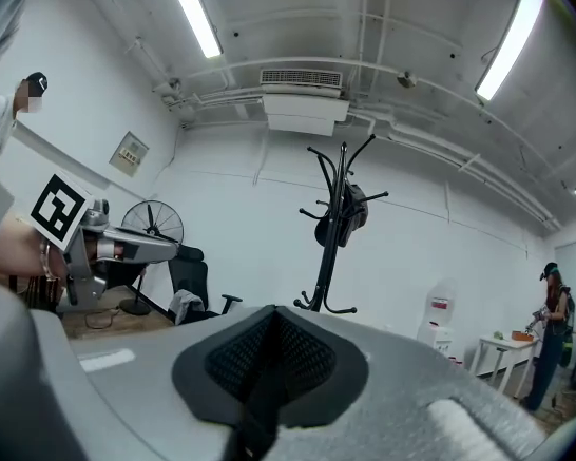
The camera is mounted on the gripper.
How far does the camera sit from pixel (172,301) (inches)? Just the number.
36.6
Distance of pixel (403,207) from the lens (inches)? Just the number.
65.2
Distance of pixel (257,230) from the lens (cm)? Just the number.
173.6
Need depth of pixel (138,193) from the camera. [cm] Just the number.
178.6
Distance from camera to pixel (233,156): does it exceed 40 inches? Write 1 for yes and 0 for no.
1
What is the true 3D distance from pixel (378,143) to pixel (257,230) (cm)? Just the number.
197.3
